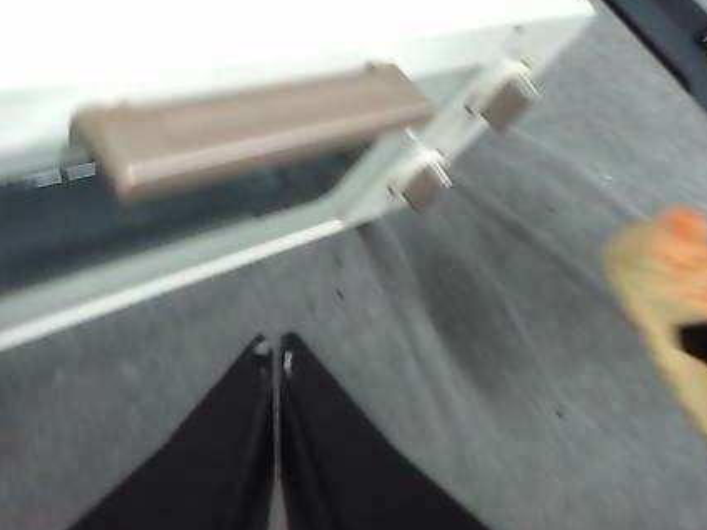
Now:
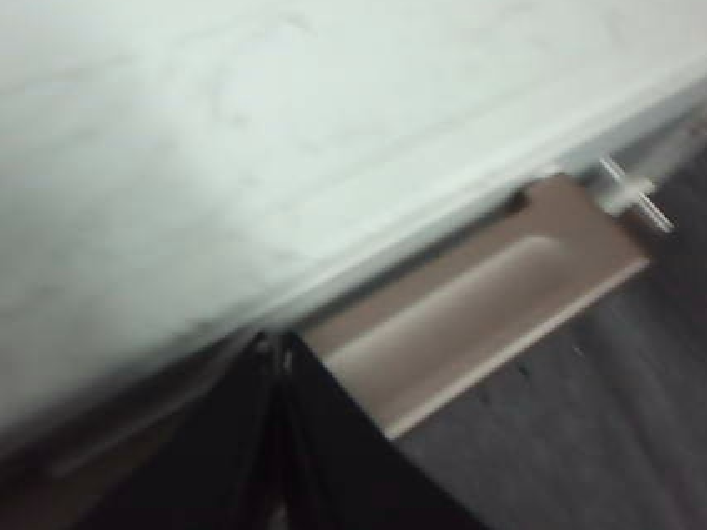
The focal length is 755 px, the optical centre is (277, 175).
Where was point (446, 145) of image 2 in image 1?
[338, 19]
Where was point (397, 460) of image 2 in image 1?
on the gripper
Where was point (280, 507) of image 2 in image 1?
on the gripper
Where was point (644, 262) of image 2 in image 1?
[429, 109]
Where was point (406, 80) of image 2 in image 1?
out of view
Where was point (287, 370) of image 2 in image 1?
on the gripper
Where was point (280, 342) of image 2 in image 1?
on the gripper
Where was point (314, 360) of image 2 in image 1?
on the gripper
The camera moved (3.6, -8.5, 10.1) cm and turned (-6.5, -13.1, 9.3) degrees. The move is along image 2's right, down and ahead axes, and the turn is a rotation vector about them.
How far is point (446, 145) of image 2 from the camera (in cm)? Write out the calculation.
Same point in image 1: (338, 19)
Lens distortion: small
Without the rotation = (338, 19) rotated by (6.5, 13.1, -9.3) degrees = (487, -105)
Shift in y = -105 - 145 = -250 px
Pixels from centre = -105 - 175 = -280 px
Depth = (focal length * move down - pixels from centre * move ahead) / shift = (755 * (-8.5) - (-280) * 10.1) / (-250) = (-6417.5 - (-2828)) / (-250) = -3589.5 / (-250) = 14.4 cm
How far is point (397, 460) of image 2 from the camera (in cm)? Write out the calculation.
Same point in image 1: it moves with the camera, so can't triangulate
Depth ≈ 8.1 cm
